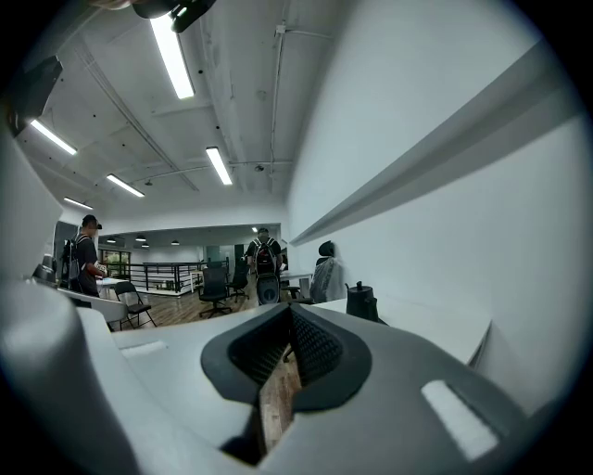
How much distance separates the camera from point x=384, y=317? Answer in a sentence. Point x=384, y=317 is at a depth of 0.57 m.
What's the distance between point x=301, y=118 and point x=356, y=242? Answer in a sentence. The 3D distance between point x=301, y=118 and point x=356, y=242 comes to 2.21 m.
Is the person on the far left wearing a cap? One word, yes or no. Yes
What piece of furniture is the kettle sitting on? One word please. Table
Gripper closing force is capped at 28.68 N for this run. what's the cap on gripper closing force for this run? 28.68 N
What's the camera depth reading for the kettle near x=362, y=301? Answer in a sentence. The kettle near x=362, y=301 has a depth from the camera of 0.48 m.
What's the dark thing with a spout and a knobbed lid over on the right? a black kettle
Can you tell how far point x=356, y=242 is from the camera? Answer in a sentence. Point x=356, y=242 has a depth from the camera of 1.22 m.
